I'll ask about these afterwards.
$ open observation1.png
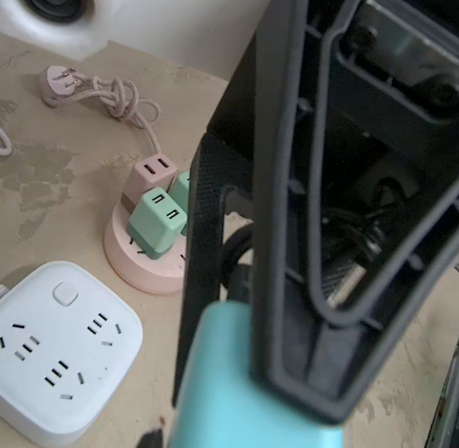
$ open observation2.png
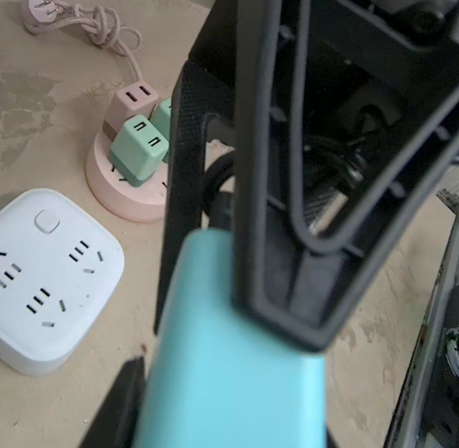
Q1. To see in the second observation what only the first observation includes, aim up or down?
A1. up

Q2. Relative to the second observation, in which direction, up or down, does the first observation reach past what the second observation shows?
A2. up

